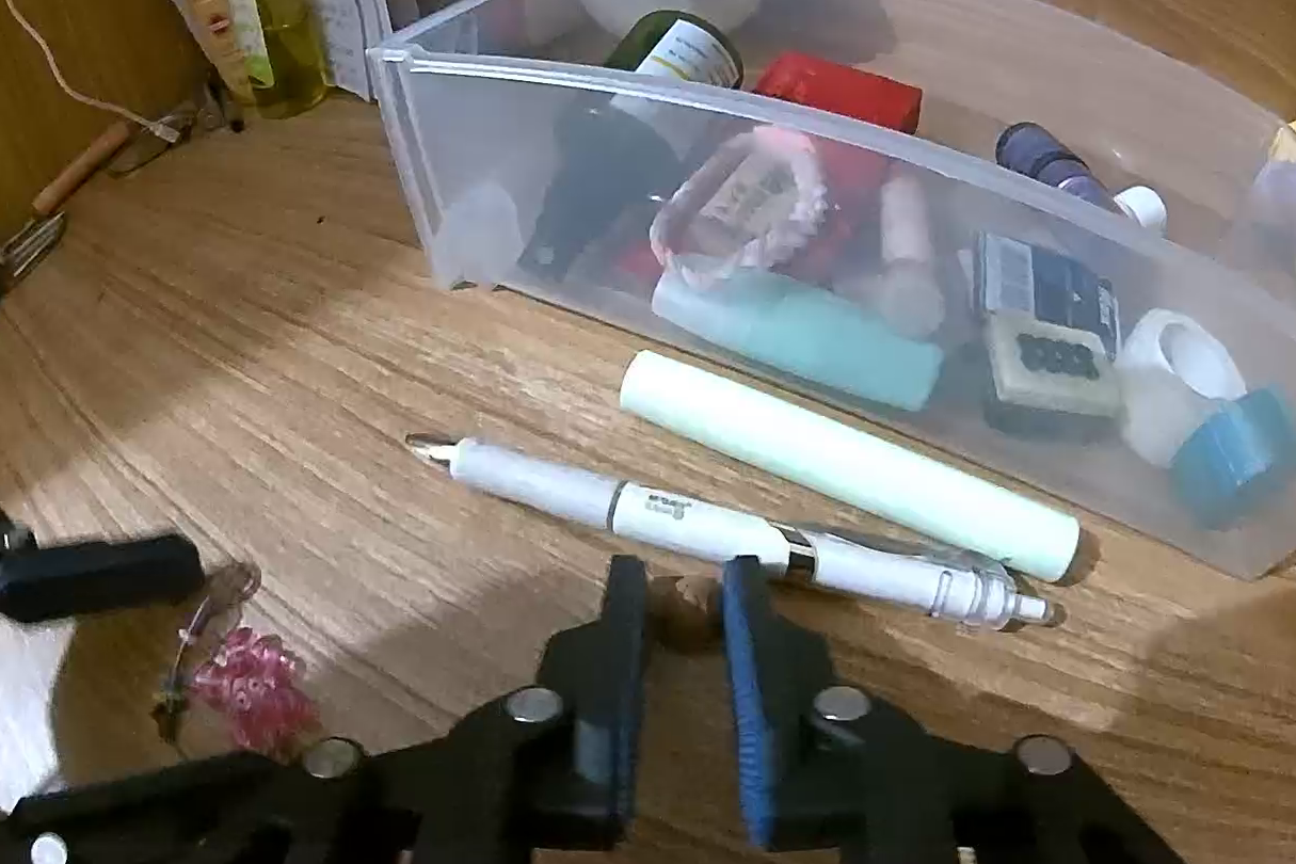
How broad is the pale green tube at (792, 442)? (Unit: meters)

Looks like 0.015 meters.

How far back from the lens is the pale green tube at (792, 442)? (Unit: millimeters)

Its depth is about 136 millimeters.

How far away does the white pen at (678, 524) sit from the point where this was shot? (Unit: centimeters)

Close to 12.7 centimeters.

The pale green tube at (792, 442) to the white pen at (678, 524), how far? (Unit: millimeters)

approx 30 millimeters

